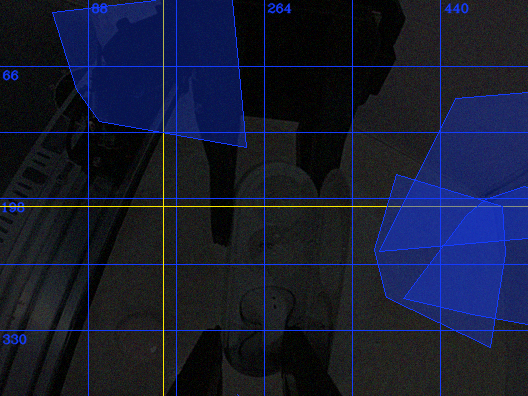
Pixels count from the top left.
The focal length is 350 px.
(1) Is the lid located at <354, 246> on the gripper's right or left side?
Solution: Right.
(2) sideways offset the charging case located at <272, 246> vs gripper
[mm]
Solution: 6 mm to the right.
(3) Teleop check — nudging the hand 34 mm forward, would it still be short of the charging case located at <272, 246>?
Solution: No.
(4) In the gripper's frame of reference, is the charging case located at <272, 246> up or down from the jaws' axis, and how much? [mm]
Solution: 25 mm up.
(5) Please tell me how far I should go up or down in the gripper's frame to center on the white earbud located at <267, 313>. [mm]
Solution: 11 mm up.
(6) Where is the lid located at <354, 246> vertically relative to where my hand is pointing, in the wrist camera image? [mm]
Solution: 36 mm up.
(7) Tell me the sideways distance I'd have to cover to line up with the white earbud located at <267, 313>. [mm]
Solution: 4 mm to the right.
